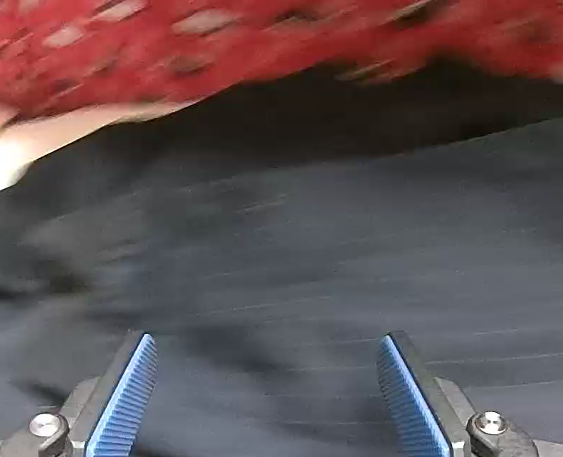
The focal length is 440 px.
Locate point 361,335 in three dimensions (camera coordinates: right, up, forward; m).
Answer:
(0.029, -0.038, 0.155)

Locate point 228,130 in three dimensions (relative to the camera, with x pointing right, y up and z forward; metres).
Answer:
(-0.031, 0.057, 0.251)

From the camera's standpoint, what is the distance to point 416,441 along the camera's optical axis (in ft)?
0.275

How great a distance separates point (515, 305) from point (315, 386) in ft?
0.260

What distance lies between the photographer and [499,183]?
0.181 metres

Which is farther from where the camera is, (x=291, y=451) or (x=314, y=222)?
(x=314, y=222)

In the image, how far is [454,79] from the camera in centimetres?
23.1

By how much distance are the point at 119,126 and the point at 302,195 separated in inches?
5.98

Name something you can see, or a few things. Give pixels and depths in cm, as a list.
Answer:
- dark navy pinstriped jacket (398, 249): 17.4 cm

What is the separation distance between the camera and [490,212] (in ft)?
0.571

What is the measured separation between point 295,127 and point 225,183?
5.1 centimetres

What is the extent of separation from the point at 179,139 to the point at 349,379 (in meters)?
0.175

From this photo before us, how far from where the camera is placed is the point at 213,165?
0.234 meters

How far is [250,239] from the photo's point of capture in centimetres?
19.5

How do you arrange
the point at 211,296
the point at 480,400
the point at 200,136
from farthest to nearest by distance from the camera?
1. the point at 200,136
2. the point at 211,296
3. the point at 480,400

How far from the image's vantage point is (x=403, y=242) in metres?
0.175

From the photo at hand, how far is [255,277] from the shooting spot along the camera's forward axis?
0.591 ft

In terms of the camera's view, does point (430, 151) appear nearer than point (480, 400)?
No
